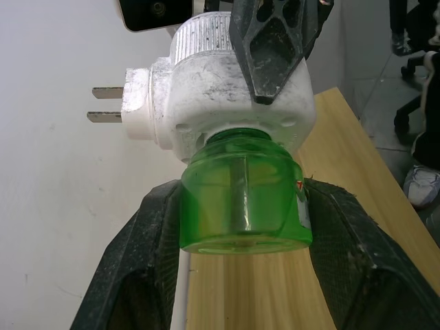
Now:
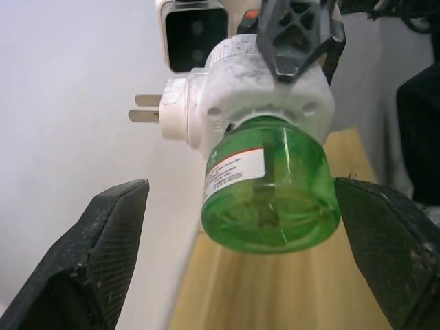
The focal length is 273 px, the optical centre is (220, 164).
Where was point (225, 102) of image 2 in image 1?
moved
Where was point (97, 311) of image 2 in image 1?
on the gripper
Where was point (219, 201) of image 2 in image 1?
moved
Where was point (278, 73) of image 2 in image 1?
moved
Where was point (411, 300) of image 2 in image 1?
on the gripper
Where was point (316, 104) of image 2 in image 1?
moved
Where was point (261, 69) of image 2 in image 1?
moved
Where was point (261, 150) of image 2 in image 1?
moved
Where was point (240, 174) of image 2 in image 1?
moved
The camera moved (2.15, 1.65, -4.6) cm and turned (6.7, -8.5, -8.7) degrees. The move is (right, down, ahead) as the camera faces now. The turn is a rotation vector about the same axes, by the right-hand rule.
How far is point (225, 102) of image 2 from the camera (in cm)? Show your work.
In image 1: it moved, so can't triangulate
Estimated depth ≈ 11.0 cm
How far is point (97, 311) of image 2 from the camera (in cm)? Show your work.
In image 1: it moves with the camera, so can't triangulate
Estimated depth ≈ 6.2 cm
